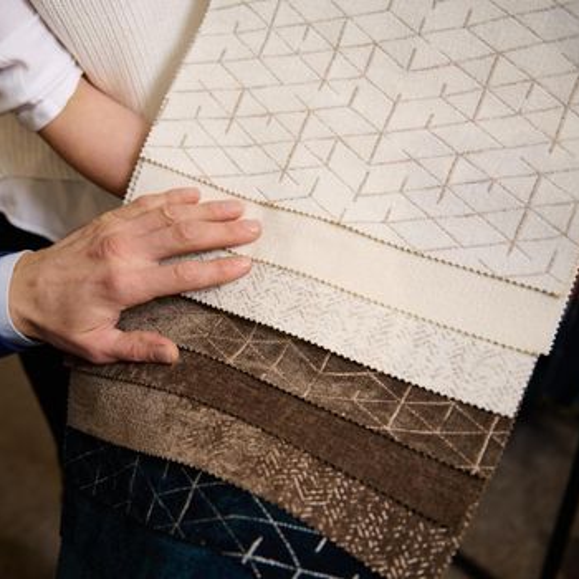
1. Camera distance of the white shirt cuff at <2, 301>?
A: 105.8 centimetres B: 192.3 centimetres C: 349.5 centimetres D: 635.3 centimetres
A
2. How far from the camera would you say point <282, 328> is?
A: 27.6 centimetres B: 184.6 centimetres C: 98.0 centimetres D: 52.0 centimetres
C
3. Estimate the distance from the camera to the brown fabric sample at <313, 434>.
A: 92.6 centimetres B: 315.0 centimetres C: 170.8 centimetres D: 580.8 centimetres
A
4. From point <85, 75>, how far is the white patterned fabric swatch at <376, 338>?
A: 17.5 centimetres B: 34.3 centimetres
B
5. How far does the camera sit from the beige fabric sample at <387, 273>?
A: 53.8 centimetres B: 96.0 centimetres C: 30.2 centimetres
B
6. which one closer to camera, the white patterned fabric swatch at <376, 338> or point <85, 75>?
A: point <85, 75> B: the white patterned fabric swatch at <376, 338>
B
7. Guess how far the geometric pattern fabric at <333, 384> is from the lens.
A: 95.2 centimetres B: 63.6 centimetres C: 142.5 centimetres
A
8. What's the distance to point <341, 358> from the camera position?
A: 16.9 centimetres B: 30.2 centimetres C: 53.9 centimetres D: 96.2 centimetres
D
